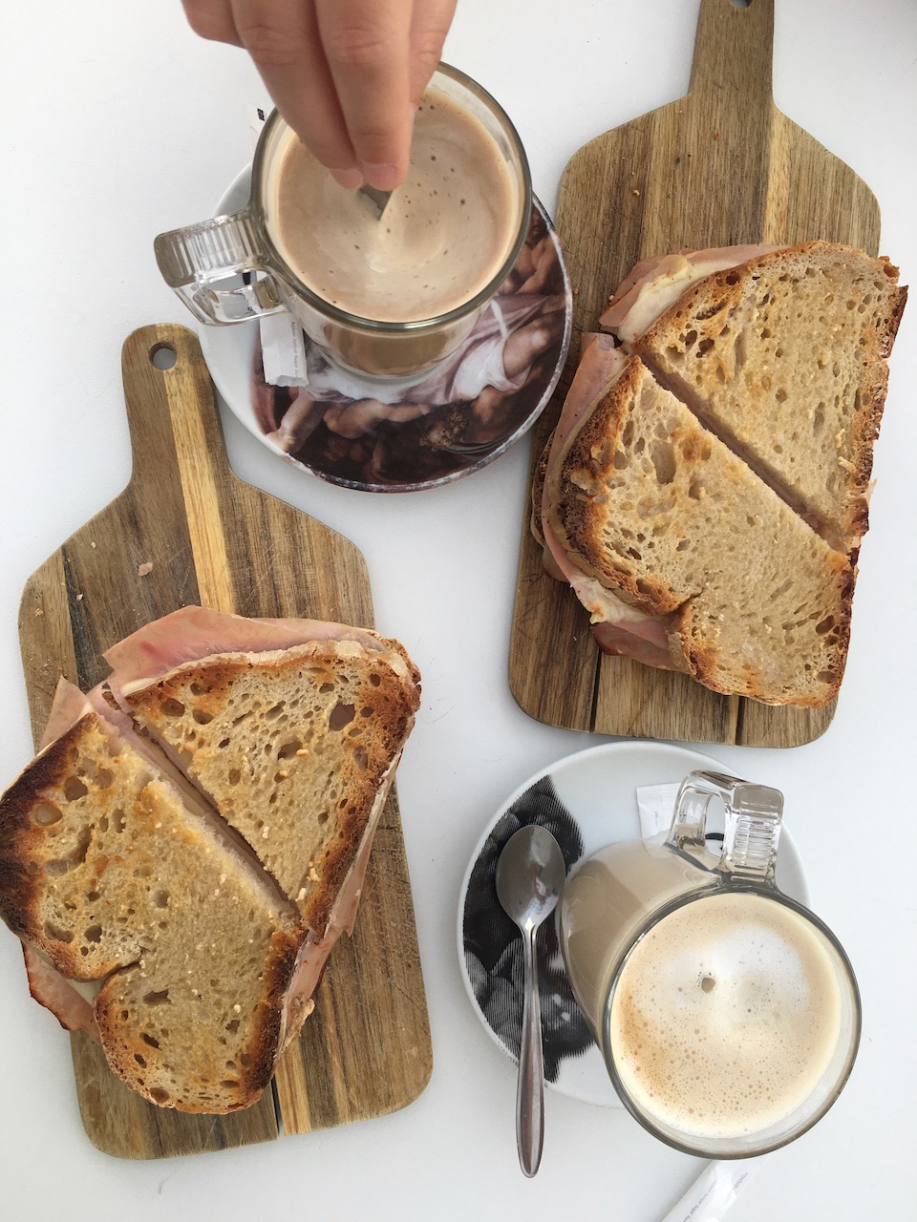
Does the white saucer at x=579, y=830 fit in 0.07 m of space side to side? No
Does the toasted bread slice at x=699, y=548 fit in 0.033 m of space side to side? No
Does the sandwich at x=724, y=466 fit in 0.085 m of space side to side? No
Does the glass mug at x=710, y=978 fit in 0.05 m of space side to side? No
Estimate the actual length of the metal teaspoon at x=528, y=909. 0.130 m
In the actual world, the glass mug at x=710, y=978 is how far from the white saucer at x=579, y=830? 0.076 m
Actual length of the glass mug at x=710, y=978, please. 0.127 m
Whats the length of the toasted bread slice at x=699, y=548 0.138 m
